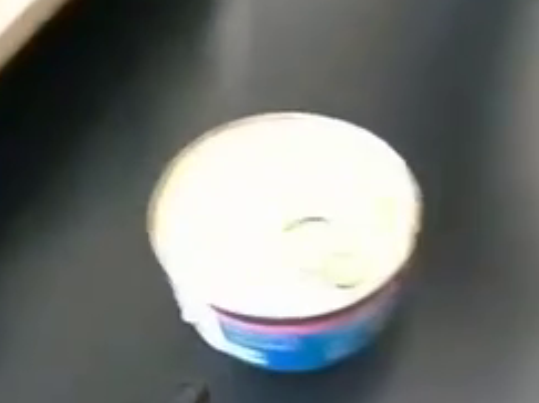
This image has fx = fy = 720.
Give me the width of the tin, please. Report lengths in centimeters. 8.8 centimetres
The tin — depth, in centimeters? 22.9 centimetres
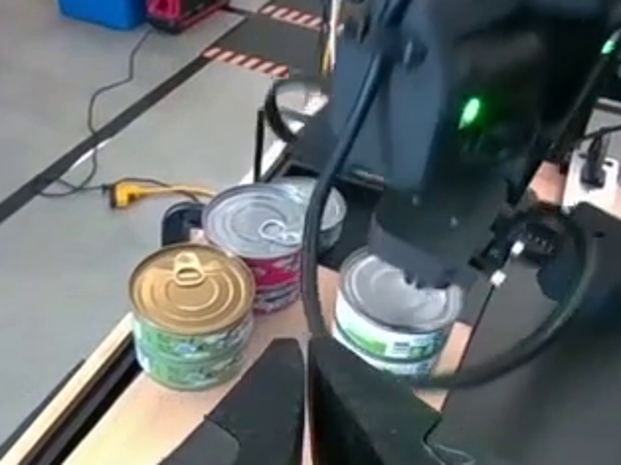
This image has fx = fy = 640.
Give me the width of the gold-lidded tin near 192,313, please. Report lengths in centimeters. 7.4 centimetres
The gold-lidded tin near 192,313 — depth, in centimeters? 41.5 centimetres
